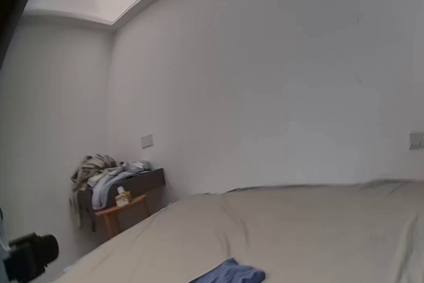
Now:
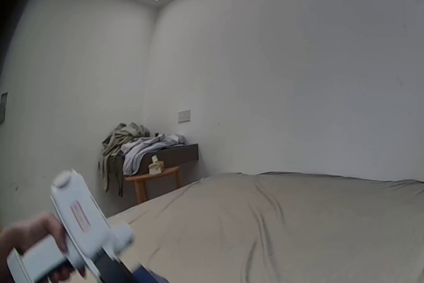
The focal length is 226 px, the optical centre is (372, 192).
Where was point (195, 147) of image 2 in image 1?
[161, 172]
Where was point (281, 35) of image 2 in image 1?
[235, 46]
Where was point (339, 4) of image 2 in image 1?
[291, 7]
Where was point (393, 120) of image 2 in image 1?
[355, 120]
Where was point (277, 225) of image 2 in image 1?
[243, 248]
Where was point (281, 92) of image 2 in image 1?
[239, 105]
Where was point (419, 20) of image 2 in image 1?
[374, 15]
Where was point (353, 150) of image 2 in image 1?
[318, 156]
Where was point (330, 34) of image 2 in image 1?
[284, 39]
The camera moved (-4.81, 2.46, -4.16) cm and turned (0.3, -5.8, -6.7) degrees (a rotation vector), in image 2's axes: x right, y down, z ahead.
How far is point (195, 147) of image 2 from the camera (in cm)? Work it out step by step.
Same point in image 1: (161, 172)
Lens distortion: too large to triangulate
Depth ≈ 149.3 cm
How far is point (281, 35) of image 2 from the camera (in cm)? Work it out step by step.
Same point in image 1: (235, 46)
Lens distortion: too large to triangulate
Depth ≈ 127.5 cm
